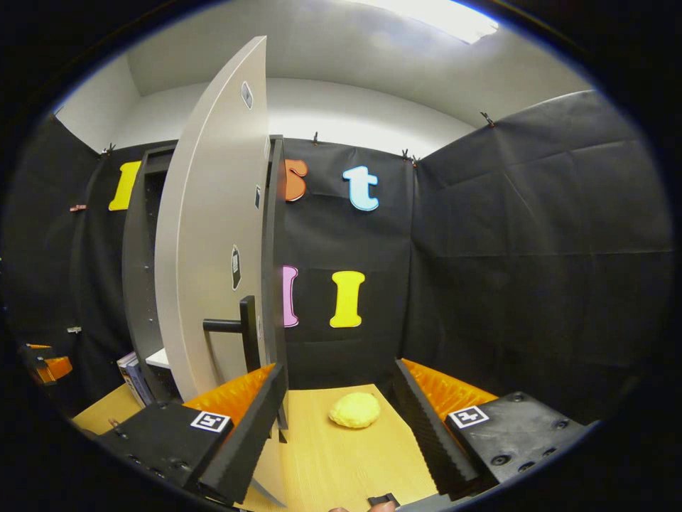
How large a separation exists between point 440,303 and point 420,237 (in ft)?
1.197

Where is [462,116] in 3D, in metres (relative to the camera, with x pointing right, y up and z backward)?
(1.042, 1.352, -1.395)

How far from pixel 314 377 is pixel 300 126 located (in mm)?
1483

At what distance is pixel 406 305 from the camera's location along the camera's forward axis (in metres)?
1.091

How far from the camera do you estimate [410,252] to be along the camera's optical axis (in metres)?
1.111

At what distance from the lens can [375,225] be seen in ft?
3.509

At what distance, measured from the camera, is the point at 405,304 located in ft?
3.587

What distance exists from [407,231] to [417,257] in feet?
0.537

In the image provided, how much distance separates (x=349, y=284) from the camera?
102.6 cm

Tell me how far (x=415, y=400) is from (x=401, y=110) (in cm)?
177.4

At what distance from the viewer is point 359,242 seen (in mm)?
1045

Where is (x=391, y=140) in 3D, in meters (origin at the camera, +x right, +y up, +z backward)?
(0.309, 0.789, -1.188)

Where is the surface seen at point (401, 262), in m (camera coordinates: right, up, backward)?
(0.296, -0.037, -1.094)

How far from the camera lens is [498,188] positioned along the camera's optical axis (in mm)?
589

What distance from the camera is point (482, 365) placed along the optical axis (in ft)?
1.914

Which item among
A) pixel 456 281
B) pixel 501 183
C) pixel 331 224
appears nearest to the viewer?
pixel 501 183

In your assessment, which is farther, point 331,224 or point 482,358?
point 331,224

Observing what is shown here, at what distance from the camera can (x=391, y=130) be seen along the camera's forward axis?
120.7 cm

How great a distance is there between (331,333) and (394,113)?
5.223 feet

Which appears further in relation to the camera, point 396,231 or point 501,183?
point 396,231

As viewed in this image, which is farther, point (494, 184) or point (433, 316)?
point (433, 316)

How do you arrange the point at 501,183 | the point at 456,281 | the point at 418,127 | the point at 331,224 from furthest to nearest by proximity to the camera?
the point at 418,127
the point at 331,224
the point at 456,281
the point at 501,183

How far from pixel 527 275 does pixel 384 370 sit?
887mm
